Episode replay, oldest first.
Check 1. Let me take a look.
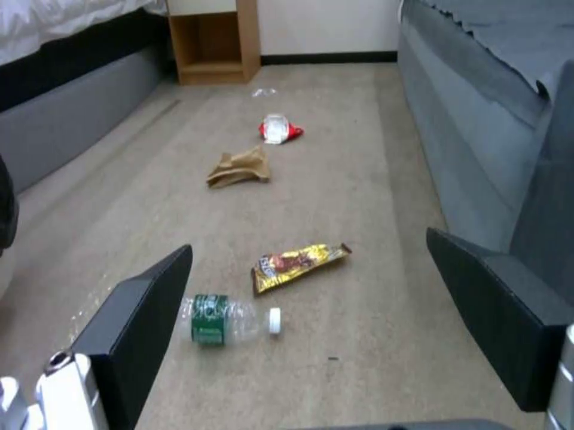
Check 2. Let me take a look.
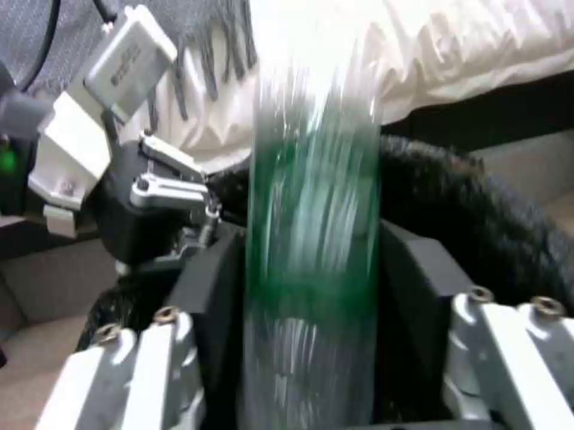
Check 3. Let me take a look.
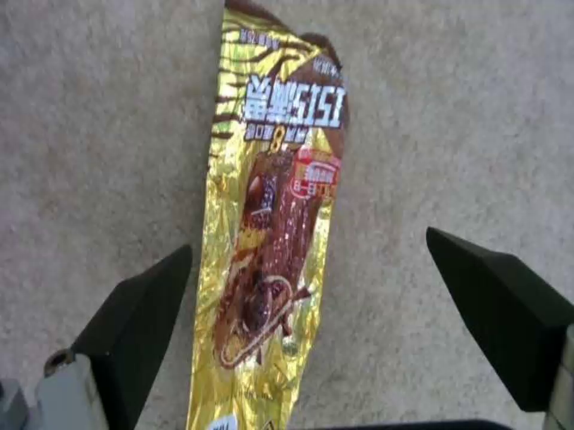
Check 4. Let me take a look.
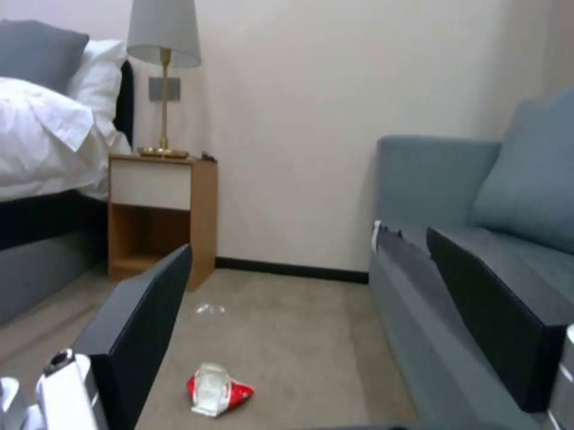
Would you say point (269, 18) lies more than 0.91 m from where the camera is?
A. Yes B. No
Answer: A. Yes
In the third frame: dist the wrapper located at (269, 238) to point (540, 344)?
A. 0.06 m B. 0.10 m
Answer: B. 0.10 m
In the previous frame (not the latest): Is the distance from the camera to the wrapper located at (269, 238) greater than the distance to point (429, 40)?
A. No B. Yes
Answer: A. No
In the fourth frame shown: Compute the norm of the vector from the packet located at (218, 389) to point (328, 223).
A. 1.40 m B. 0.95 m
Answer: B. 0.95 m
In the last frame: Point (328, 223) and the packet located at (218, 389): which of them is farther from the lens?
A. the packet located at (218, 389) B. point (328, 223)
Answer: B. point (328, 223)
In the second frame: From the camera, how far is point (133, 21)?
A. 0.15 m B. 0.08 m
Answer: A. 0.15 m
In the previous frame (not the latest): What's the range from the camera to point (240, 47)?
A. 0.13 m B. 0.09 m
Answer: A. 0.13 m
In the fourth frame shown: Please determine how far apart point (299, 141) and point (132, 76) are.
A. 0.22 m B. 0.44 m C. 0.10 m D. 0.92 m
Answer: D. 0.92 m
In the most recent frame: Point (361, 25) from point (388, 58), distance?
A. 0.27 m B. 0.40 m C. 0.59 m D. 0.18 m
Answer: D. 0.18 m
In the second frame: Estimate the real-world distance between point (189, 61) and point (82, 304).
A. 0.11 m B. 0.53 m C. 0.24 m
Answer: B. 0.53 m
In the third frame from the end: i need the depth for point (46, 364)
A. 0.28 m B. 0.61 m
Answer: B. 0.61 m
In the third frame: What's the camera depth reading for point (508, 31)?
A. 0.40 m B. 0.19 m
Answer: B. 0.19 m
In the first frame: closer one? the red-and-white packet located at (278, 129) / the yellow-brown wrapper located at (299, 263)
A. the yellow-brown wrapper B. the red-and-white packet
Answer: A. the yellow-brown wrapper
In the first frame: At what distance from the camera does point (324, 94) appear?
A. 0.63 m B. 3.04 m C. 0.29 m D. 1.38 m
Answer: D. 1.38 m
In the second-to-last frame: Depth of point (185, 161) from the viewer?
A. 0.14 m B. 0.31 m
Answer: A. 0.14 m
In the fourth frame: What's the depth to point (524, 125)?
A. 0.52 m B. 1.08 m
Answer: B. 1.08 m
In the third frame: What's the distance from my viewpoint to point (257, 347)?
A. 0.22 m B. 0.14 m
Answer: B. 0.14 m
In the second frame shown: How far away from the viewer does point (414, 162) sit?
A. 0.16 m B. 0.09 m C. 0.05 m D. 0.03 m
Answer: A. 0.16 m
